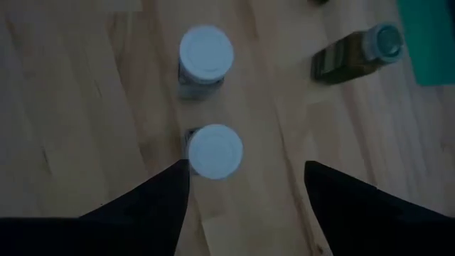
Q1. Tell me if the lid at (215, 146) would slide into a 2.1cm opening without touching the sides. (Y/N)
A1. N.

